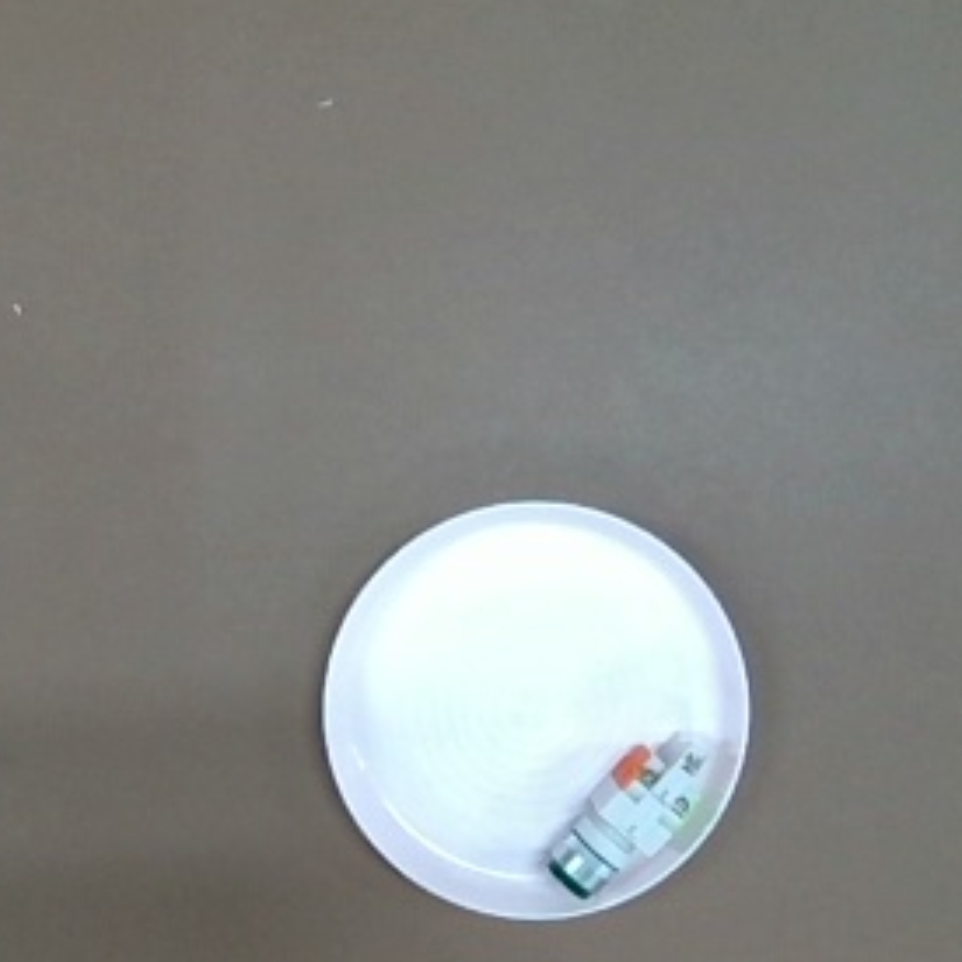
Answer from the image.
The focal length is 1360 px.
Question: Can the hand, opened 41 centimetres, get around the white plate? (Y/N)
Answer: Y

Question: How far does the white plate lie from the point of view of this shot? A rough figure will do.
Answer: about 60 centimetres

